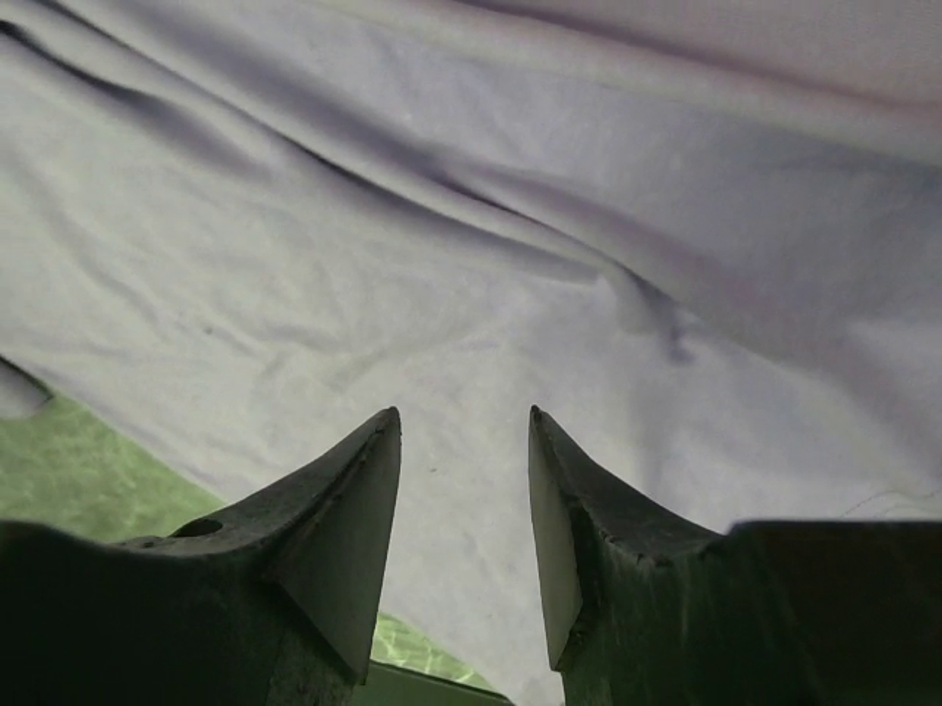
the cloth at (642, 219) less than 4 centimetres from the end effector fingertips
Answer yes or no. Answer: no
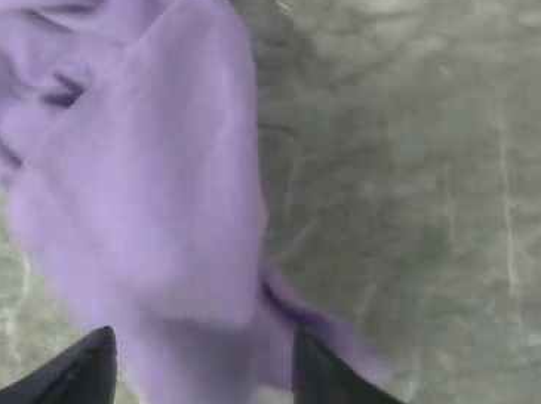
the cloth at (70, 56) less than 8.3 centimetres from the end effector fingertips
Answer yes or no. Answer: no
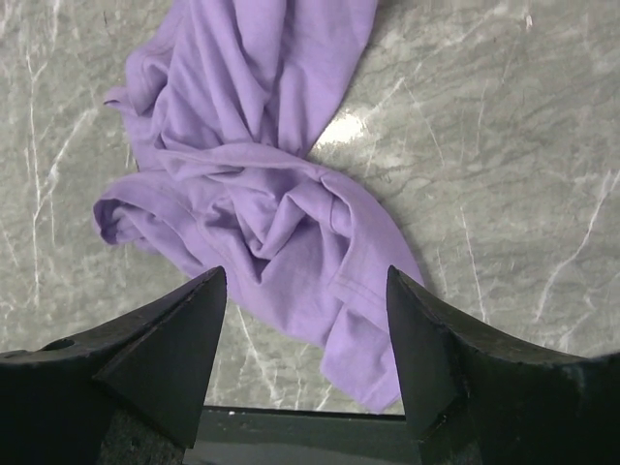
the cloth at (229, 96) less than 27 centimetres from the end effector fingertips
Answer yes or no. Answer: yes
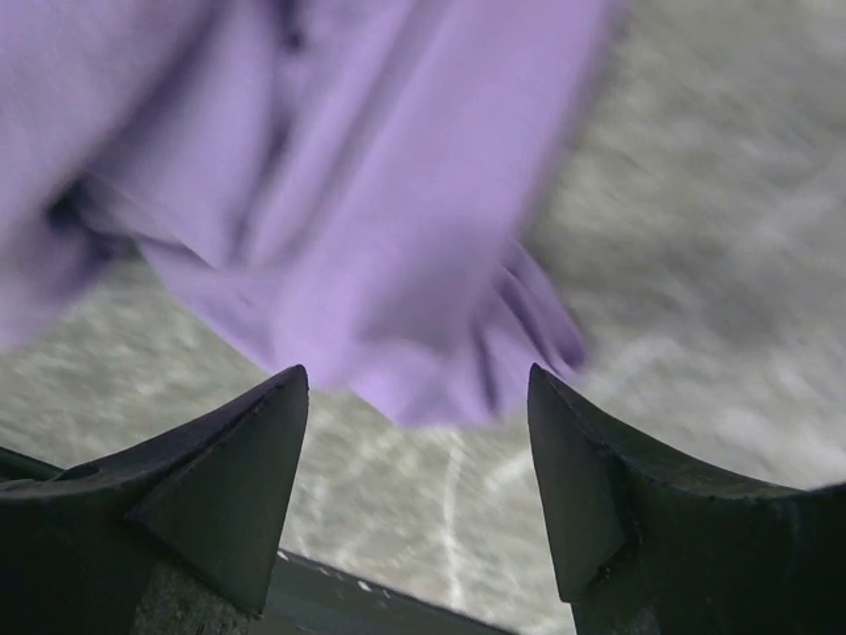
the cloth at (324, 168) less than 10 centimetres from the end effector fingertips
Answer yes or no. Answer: yes
